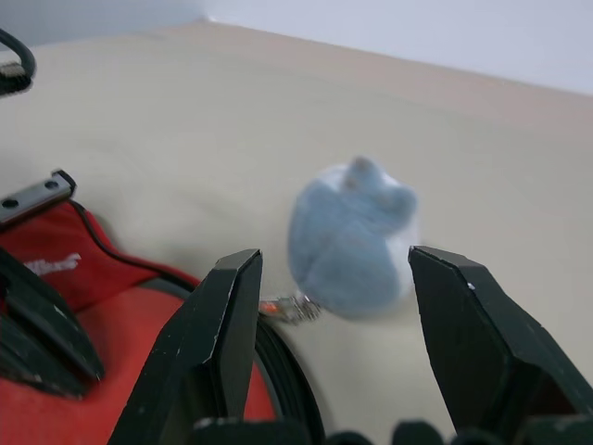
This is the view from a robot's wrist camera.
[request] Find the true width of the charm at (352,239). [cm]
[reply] 6.4 cm
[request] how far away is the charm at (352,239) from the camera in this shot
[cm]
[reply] 17.1 cm
